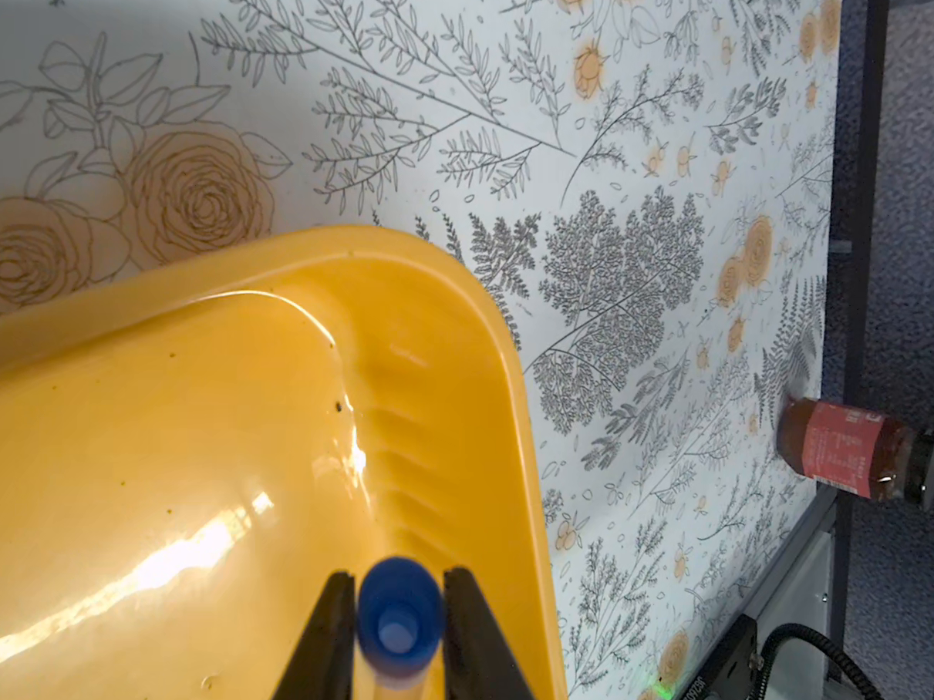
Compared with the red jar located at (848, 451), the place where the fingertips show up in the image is lower.
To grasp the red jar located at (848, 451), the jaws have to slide right.
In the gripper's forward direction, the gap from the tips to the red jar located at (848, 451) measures 223 mm.
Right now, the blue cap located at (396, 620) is 14 mm from the gripper tips.
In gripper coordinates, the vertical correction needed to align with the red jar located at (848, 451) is 173 mm down.
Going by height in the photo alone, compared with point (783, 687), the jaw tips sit higher.
